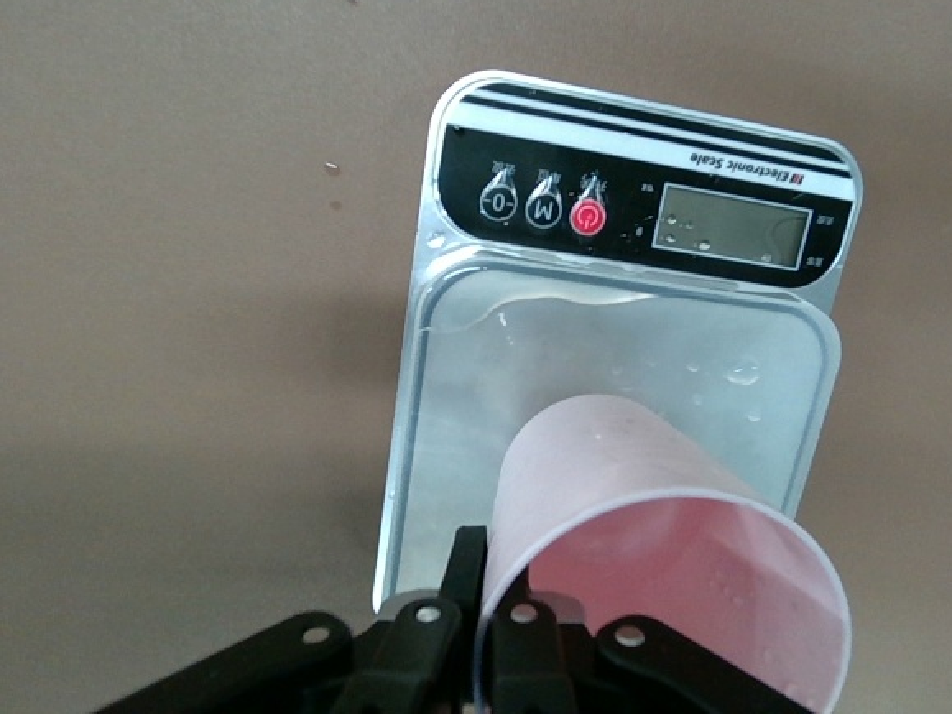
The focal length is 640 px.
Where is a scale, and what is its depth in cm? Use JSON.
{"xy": [645, 252], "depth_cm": 21.1}
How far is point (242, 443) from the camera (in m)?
0.231
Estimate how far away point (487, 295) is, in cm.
19.8
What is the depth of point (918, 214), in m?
0.243
